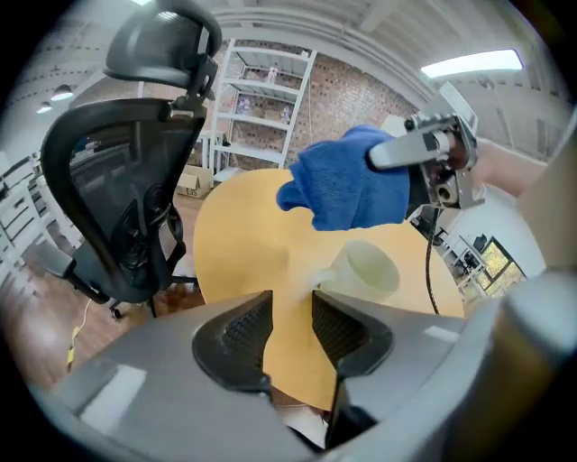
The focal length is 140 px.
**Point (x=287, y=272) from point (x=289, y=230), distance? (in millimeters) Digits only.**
110

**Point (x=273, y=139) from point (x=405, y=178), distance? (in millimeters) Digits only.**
2271

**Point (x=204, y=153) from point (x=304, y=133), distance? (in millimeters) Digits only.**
1502

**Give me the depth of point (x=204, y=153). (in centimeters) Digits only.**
155.0

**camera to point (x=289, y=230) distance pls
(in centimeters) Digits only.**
30.5

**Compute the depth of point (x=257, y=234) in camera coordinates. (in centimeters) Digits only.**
26.9

